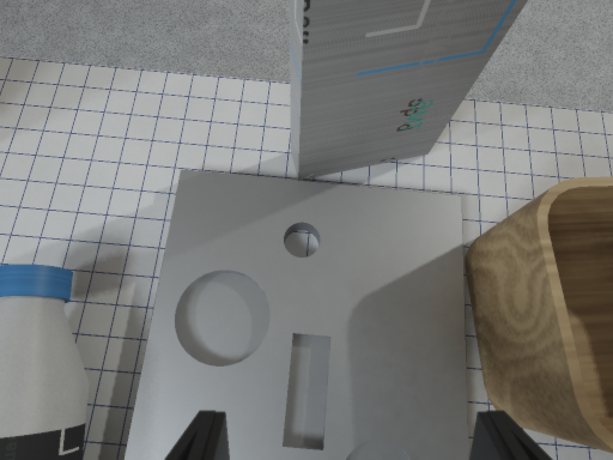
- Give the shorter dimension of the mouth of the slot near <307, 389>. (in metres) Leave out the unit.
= 0.018
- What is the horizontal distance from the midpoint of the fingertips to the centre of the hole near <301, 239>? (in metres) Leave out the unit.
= 0.078
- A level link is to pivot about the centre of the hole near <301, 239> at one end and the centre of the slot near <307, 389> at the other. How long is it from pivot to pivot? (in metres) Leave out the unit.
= 0.071
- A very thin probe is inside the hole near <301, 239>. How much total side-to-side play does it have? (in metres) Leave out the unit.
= 0.019
